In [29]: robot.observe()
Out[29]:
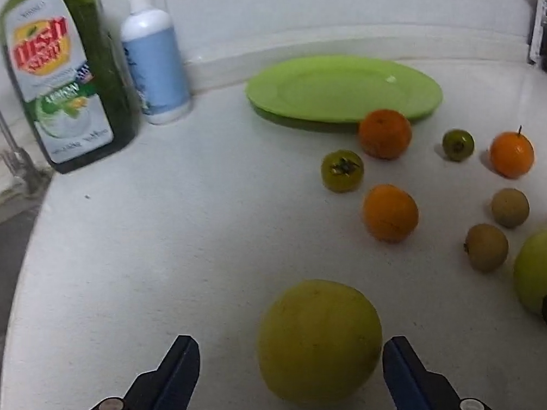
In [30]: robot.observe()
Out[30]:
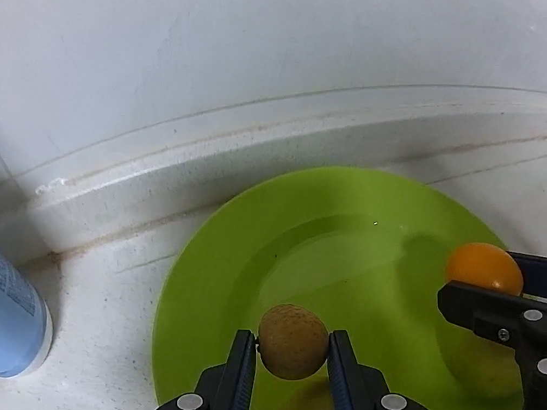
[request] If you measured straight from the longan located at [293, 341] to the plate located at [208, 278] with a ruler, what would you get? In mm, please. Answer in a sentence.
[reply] The Euclidean distance from the longan located at [293, 341] to the plate located at [208, 278] measures 75 millimetres.
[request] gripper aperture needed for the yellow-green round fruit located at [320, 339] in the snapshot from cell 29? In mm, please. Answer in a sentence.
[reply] The estimated width of the yellow-green round fruit located at [320, 339] in the snapshot from cell 29 is 45 millimetres.
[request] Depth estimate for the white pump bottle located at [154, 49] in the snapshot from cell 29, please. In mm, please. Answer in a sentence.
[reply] The white pump bottle located at [154, 49] in the snapshot from cell 29 sits 276 millimetres from the camera.
